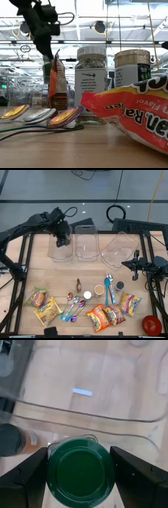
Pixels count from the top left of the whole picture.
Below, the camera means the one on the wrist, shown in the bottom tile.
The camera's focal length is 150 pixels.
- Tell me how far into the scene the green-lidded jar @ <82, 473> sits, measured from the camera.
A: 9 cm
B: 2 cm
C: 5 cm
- A
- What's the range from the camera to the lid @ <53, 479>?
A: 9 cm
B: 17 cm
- A
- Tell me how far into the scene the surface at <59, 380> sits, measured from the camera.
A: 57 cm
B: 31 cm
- B
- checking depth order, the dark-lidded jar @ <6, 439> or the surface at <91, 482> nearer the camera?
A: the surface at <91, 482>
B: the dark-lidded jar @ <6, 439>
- A
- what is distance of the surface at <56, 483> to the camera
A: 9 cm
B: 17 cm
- A
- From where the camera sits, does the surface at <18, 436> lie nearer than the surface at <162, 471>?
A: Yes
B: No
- B
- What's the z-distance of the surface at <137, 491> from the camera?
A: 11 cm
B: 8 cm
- B
